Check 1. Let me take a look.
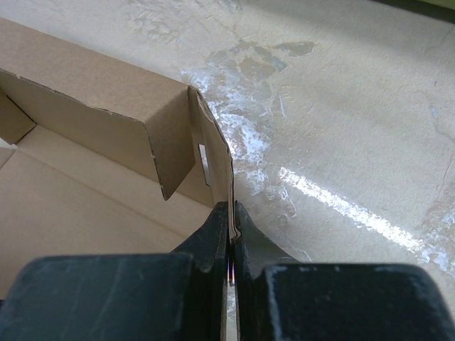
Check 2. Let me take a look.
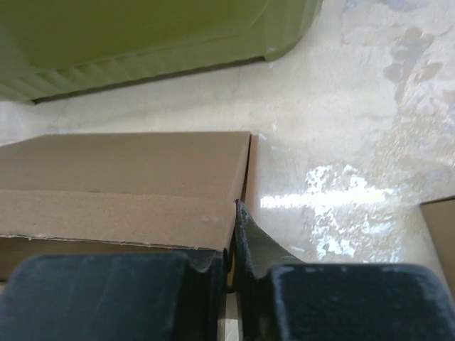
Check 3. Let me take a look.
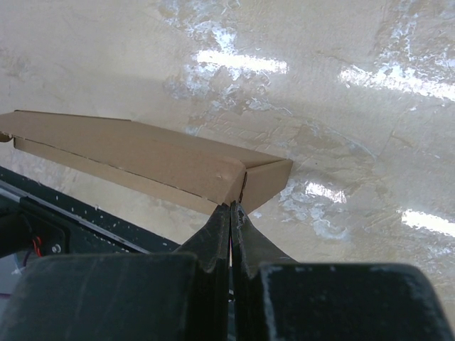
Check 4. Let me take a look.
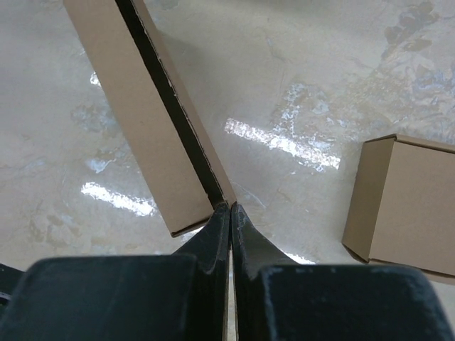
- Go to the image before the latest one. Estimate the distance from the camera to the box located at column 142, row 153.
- 175 millimetres
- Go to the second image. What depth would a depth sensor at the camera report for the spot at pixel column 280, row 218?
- 231 millimetres
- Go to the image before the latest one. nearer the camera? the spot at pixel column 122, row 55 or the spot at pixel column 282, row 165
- The spot at pixel column 282, row 165
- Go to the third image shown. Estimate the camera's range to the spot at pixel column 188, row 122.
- 311 millimetres
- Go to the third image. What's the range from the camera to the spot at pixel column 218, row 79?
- 287 millimetres
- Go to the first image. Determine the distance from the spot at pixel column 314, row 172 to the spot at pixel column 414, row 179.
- 73 millimetres
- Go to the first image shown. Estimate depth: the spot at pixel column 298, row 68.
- 231 millimetres
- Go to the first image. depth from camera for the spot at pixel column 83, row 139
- 228 millimetres
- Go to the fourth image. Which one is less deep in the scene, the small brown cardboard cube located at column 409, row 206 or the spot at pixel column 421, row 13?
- The small brown cardboard cube located at column 409, row 206
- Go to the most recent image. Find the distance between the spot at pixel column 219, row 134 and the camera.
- 297 millimetres
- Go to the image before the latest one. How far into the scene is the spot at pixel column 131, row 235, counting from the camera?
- 382 millimetres
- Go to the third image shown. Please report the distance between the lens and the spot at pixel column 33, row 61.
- 407 millimetres
